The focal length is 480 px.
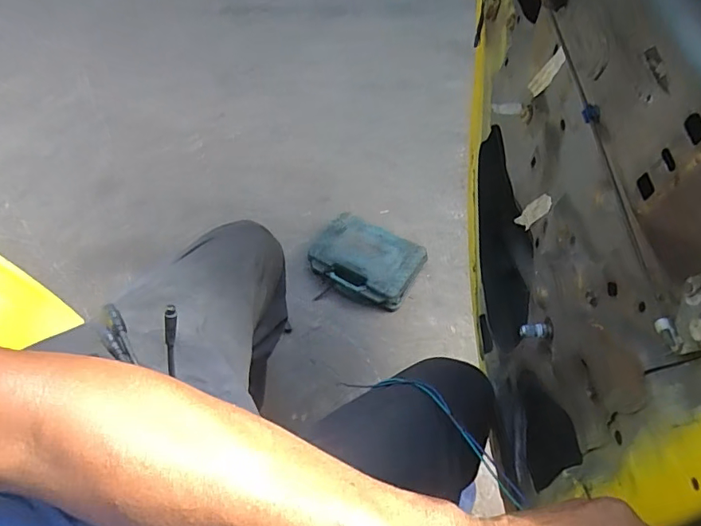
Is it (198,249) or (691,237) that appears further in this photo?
(198,249)

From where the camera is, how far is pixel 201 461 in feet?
0.789

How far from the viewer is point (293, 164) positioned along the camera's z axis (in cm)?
128.9

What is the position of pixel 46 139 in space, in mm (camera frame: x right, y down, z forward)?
(-870, -353, 1415)

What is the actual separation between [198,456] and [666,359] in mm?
261

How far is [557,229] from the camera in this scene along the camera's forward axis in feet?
1.440

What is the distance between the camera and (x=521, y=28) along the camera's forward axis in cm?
55.2

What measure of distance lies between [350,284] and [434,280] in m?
0.205

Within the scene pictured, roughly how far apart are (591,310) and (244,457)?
0.278 metres

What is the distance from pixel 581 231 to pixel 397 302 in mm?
689

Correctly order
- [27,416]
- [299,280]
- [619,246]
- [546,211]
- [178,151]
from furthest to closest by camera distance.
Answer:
[178,151]
[299,280]
[546,211]
[619,246]
[27,416]

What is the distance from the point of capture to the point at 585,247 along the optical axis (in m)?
0.387

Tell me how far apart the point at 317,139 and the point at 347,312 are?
570mm

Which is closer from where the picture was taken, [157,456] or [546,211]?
[157,456]

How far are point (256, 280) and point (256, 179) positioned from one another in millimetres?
724

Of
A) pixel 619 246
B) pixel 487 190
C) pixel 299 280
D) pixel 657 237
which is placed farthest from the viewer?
pixel 299 280

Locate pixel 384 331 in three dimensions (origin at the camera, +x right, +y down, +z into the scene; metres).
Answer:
(0.075, 0.152, 1.071)

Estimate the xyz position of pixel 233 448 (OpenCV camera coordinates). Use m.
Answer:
(-0.059, 0.094, 0.247)

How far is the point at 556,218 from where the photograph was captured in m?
0.446

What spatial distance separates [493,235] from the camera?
0.698 m

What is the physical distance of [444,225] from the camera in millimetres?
1220

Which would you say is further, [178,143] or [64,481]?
[178,143]

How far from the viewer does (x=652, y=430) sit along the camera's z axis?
271 mm
